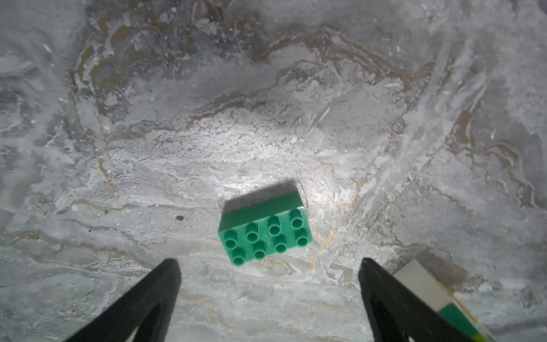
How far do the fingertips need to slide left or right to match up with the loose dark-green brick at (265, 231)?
Left: 0.3 centimetres
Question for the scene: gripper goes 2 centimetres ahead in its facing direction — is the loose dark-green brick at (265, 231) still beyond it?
Yes
